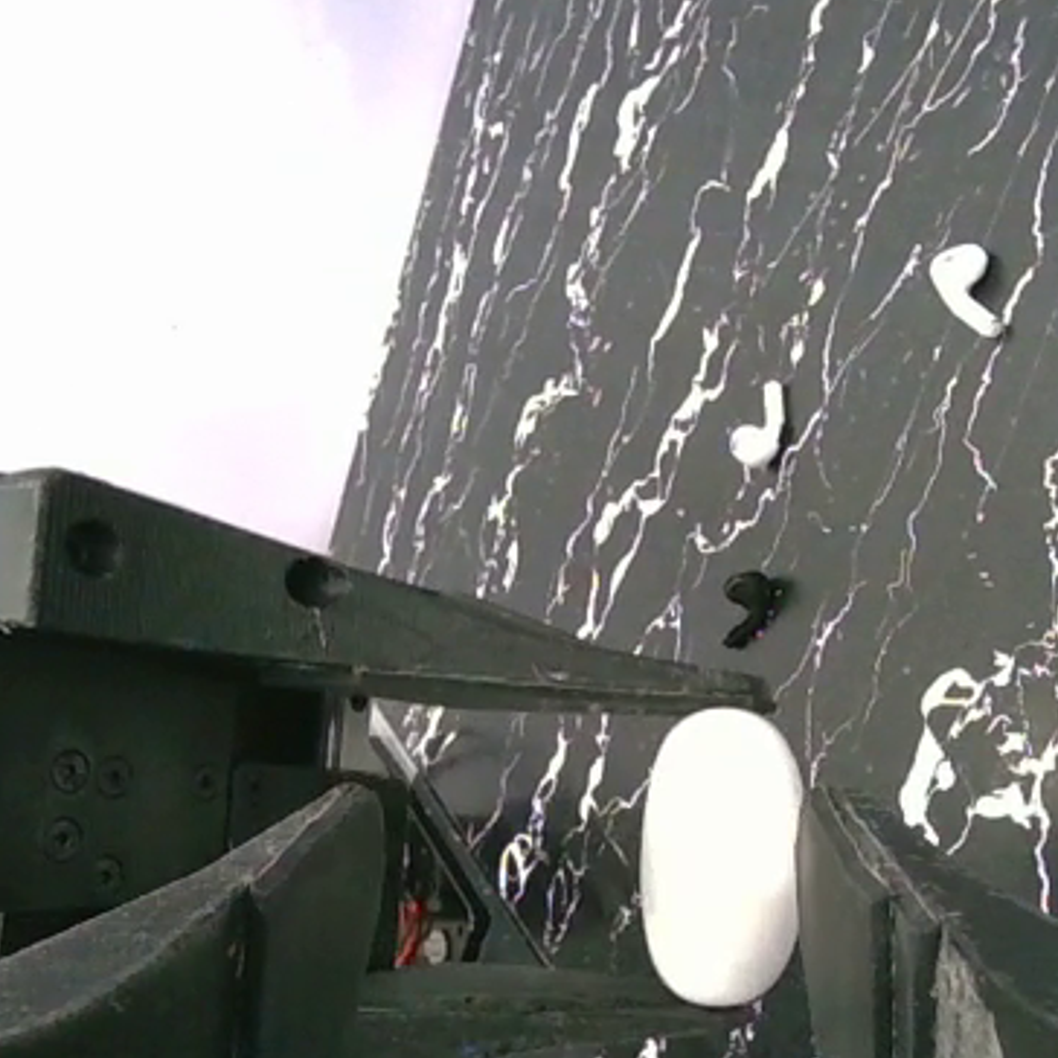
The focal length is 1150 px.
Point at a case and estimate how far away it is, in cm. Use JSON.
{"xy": [722, 853], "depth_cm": 18.0}
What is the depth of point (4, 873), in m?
0.161
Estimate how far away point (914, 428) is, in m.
0.362
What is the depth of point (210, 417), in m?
0.770
